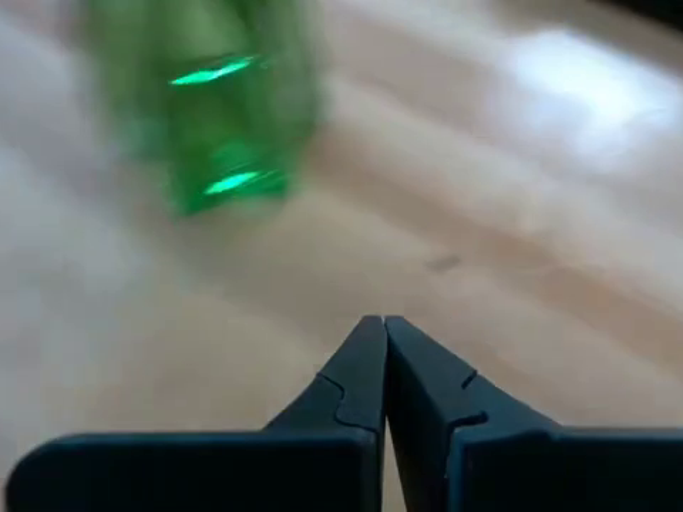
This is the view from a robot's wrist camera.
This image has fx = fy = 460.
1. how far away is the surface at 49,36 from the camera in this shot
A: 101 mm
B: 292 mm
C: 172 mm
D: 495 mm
C: 172 mm
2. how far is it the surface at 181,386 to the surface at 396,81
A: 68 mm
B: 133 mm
B: 133 mm
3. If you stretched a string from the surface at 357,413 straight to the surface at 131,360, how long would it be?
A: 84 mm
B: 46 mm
A: 84 mm
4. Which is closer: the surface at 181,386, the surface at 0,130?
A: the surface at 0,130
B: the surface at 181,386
B: the surface at 181,386
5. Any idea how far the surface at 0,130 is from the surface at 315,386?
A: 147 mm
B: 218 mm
A: 147 mm
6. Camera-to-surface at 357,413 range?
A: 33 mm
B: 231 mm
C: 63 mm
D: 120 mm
C: 63 mm
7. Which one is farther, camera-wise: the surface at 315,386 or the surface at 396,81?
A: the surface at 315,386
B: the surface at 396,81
B: the surface at 396,81
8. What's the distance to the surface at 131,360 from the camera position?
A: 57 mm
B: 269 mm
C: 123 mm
C: 123 mm
